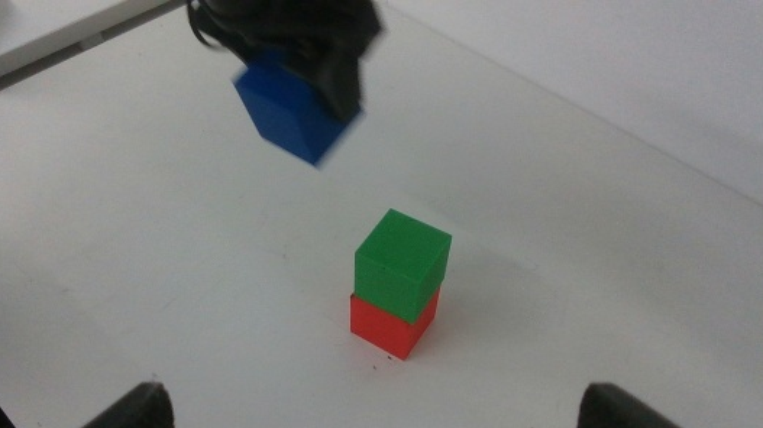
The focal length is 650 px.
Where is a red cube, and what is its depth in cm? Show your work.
Location: (388, 321)
Edge pixels: (350, 329), (430, 324)
Size in the image = √((430 - 350)² + (329 - 324)²) = 80 px
Actual size ≈ 6.2 cm
Depth = focal length × actual size / size in the image = 650 × 6.2 / 80 = 50.4 cm
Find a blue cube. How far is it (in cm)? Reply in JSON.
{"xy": [296, 106], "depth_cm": 35.8}
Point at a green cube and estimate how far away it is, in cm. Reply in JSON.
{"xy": [403, 259], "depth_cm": 43.8}
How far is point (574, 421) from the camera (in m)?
0.479
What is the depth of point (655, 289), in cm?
56.2
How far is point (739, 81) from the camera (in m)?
0.564
